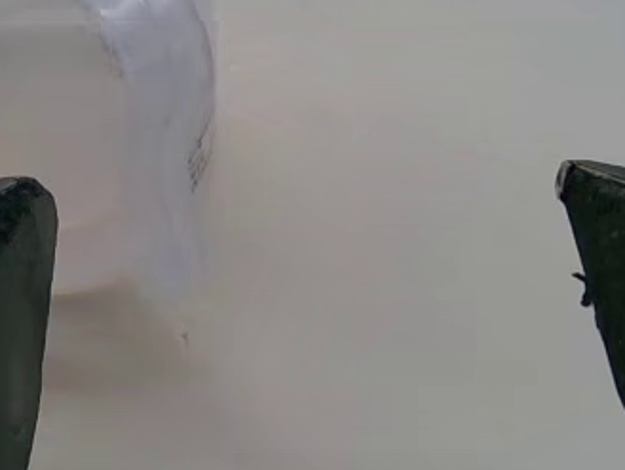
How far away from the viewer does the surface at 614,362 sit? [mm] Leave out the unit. 90
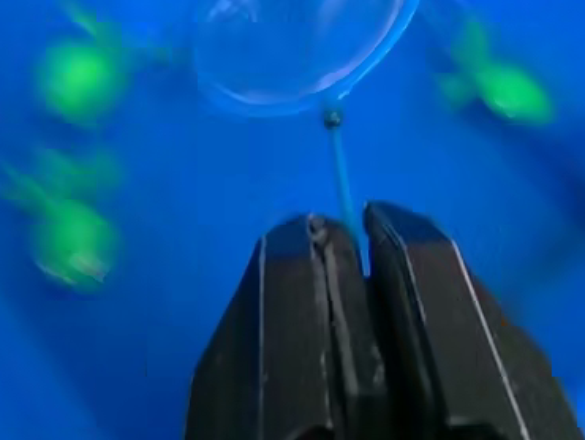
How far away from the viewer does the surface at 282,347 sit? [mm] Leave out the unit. 63
